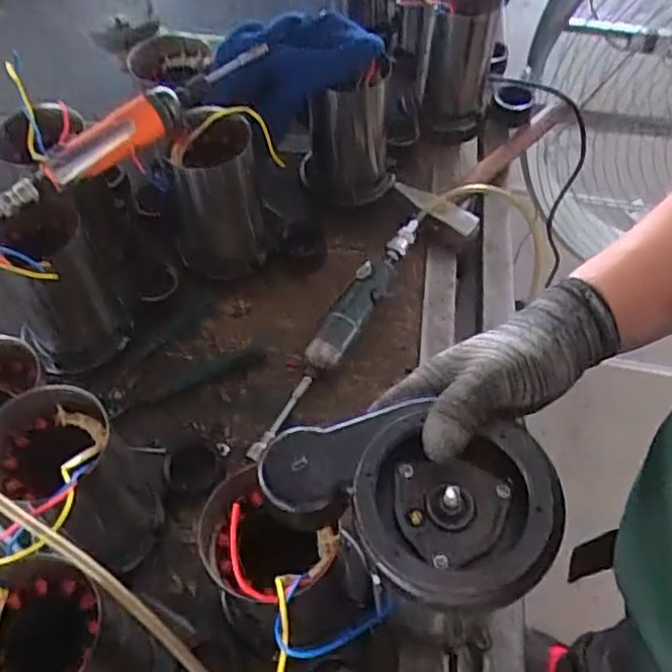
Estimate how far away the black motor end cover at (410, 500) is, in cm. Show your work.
Edges: (257, 464), (562, 543)
Physical size parallel to the image plane ≈ 18.1 cm
Apparent size = √((562 − 257)² + (543 − 464)²) = 315 px
Focal length ≈ 680 px
Depth = focal length × physical size / apparent size = 680 × 18.1 / 315 = 39.1 cm
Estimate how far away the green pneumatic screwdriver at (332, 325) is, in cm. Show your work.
Edges: (413, 218), (251, 461)
Physical size parallel to the image plane ≈ 30.8 cm
Apparent size = √((413 − 251)² + (461 − 218)²) = 292 px
Depth = focal length × physical size / apparent size = 680 × 30.8 / 292 = 71.7 cm
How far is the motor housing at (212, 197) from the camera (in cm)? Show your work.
Edges: (216, 121), (239, 278)
Physical size parallel to the image plane ≈ 17.3 cm
Apparent size = √((239 − 216)² + (278 − 121)²) = 159 px
Depth = focal length × physical size / apparent size = 680 × 17.3 / 159 = 74.0 cm
